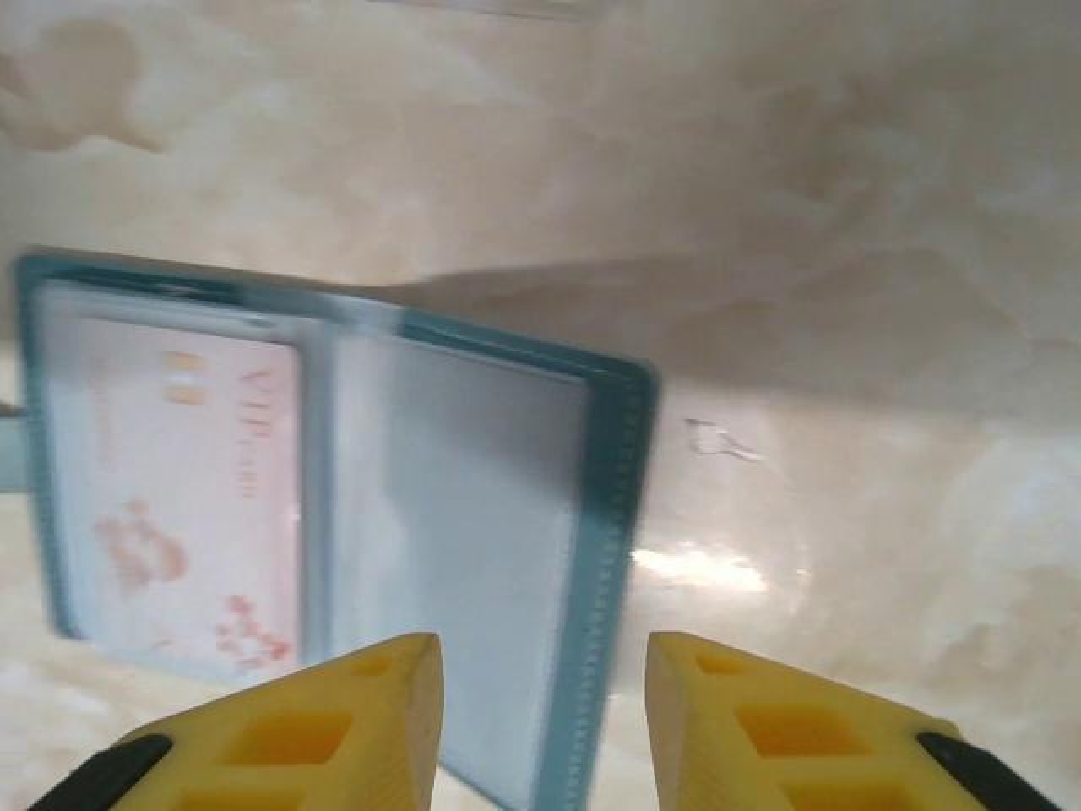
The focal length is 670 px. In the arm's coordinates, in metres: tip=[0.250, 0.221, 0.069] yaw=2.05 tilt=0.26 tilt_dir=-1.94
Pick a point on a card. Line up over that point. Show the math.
Card: pixel (193, 506)
Where the gripper would land: (588, 504)
Offset right in the image: about -0.091 m
Offset up in the image: about -0.002 m
Image right, in the arm's axes = (cos(yaw), sin(yaw)) = (cos(2.05), sin(2.05)) = (-0.461, 0.887)
Image up, in the arm's axes = (-sin(yaw), cos(yaw)) = (-0.887, -0.461)
Move = offset right * image right + offset up * image up = -0.091 * (-0.461, 0.887) + (-0.002) * (-0.887, -0.461) = (0.044, -0.080) m
Goal = tip + move = (0.250, 0.221) + (0.044, -0.080) = (0.294, 0.141) m
Length of the move = sqrt(0.044^2 + (-0.080)^2) = 0.091 m
Already lined up (within 0.02 m)? 0.091 >= 0.02, so no
